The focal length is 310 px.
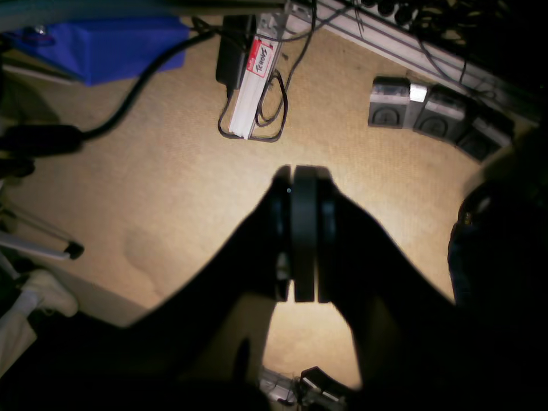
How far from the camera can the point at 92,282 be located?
63.40 inches

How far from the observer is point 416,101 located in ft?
2.385

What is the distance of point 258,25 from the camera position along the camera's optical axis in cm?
71.2

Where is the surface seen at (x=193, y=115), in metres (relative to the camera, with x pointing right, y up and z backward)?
(-0.240, 0.275, -0.987)

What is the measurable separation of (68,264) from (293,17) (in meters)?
1.490

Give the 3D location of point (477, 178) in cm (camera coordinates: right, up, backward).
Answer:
(57.4, 7.5, -82.0)

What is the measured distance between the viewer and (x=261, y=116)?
91.8 centimetres

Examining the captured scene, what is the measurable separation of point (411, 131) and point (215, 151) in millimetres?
599

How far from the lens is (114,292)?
1.609 meters

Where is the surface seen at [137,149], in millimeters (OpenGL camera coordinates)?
(-452, 187, -1115)

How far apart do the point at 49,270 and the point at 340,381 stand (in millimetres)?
1515

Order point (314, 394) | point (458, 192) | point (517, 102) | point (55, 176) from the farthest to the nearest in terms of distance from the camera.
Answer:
point (314, 394) → point (55, 176) → point (458, 192) → point (517, 102)

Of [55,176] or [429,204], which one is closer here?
[429,204]

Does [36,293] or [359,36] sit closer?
[359,36]

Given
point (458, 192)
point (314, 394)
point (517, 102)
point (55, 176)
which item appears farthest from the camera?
point (314, 394)

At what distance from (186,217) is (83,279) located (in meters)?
0.774

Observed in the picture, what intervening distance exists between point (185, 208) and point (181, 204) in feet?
0.066

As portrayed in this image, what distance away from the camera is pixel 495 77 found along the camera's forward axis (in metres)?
0.645

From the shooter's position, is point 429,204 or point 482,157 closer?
point 482,157

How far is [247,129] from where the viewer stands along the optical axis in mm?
881

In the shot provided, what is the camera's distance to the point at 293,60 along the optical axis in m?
0.812

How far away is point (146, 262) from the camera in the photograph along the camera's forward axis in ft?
4.654

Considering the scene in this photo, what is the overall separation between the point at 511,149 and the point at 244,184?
0.788m
